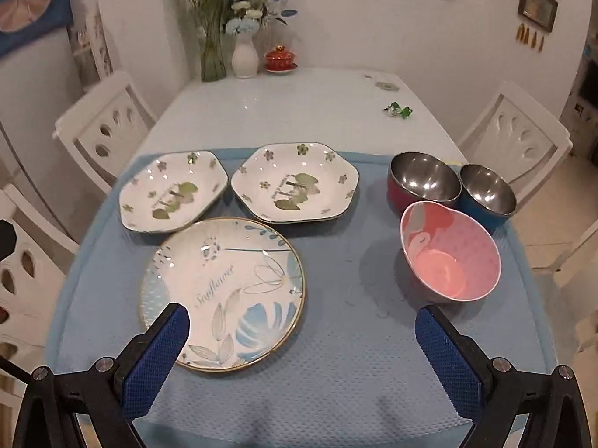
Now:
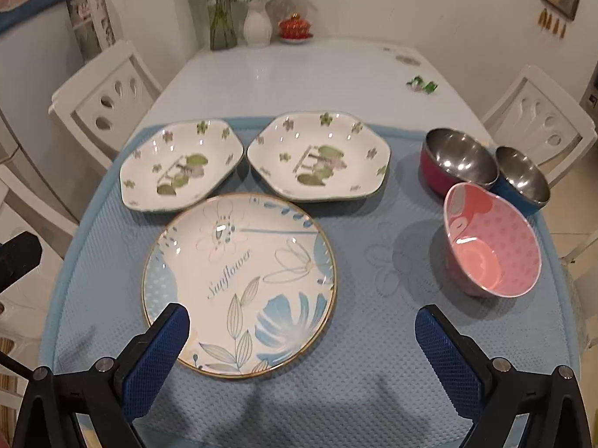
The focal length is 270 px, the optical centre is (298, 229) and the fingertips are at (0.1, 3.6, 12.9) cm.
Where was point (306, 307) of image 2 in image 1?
[280, 313]
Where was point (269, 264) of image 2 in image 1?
[248, 278]
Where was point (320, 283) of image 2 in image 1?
[292, 293]
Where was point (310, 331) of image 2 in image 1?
[281, 333]
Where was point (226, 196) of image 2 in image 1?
[213, 220]
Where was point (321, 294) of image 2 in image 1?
[292, 302]
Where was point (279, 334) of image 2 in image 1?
[256, 336]
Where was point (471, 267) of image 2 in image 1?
[434, 278]
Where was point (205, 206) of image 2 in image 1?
[194, 229]
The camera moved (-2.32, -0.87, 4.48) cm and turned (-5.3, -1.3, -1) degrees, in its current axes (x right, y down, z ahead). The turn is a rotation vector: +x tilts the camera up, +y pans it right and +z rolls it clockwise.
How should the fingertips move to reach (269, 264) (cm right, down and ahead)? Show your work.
Match in image 1: (248, 278)
Lens distortion: small
Without the rotation = (248, 278) rotated by (5.3, 1.3, 1) degrees = (254, 252)
Parallax in x = 254 - 269 = -15 px
Pixels from centre = 254 - 298 = -44 px
Depth = (focal length * move right - pixels from centre * move ahead) / parallax = (270 * (-2.32) - (-44) * 4.48) / (-15) = (-626.4 - (-197.12)) / (-15) = -429.28 / (-15) = 28.6 cm
Right of the camera = (x - centre x) * depth / focal length = (269 - 298) * 28.6 / 270 = -3.1 cm
Down from the camera = (y - centre y) * depth / focal length = (264 - 229) * 28.6 / 270 = 3.7 cm
Offset = (right, down, depth) - fingertips = (-3.1, 3.7, 28.6) - (0.1, 3.6, 12.9) = (-3.2, 0.1, 15.7) cm
Between the fingers? no
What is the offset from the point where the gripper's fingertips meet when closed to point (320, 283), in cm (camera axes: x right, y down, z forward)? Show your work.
Match in image 1: (292, 293)
Lens distortion: small
Without the rotation = (292, 293) rotated by (5.3, 1.3, 1) degrees = (297, 267)
Parallax in x = 297 - 320 = -23 px
Pixels from centre = 297 - 298 = -1 px
Depth = (focal length * move right - pixels from centre * move ahead) / parallax = (270 * (-2.32) - (-1) * 4.48) / (-23) = (-626.4 - (-4.48)) / (-23) = -621.92 / (-23) = 27.0 cm
Right of the camera = (x - centre x) * depth / focal length = (320 - 298) * 27.0 / 270 = 2.2 cm
Down from the camera = (y - centre y) * depth / focal length = (283 - 229) * 27.0 / 270 = 5.4 cm
Offset = (right, down, depth) - fingertips = (2.2, 5.4, 27.0) - (0.1, 3.6, 12.9) = (2.1, 1.8, 14.1) cm
Between the fingers? no
